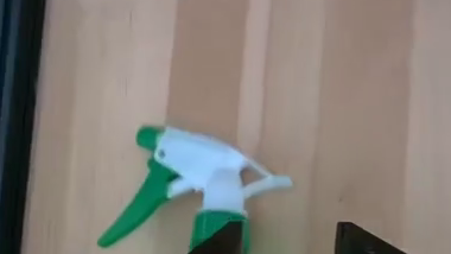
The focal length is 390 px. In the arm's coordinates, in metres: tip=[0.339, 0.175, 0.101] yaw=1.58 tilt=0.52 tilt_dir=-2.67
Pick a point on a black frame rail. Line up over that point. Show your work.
Black frame rail: at (11, 132)
Going straight down, the gripper lands at: (321, 226)
Gap right in the picture ≈ -0.201 m
Gap up in the picture ≈ 0.063 m
Picture right, in the arm's axes = (cos(yaw), sin(yaw)) = (cos(1.58), sin(1.58)) = (-0.009, 1.000)
Picture up, in the arm's axes = (-sin(yaw), cos(yaw)) = (-1.000, -0.009)
Move = gap right × picture right + gap up × picture up = -0.201 × (-0.009, 1.000) + 0.063 × (-1.000, -0.009) = (-0.061, -0.202) m
New position = tip + move = (0.339, 0.175) + (-0.061, -0.202) = (0.278, -0.027) m
Distance to move = √((-0.061)² + (-0.202)²) = 0.211 m
Lined up before moving (within 0.02 m)? 0.211 ≥ 0.02, so no
